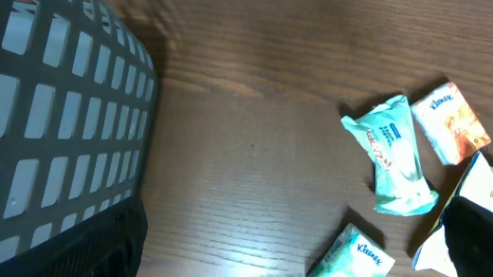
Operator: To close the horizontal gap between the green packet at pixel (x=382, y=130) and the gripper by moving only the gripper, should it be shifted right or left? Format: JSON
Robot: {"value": "right"}
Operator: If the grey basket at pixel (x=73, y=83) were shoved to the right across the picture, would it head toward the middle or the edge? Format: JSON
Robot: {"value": "the middle"}
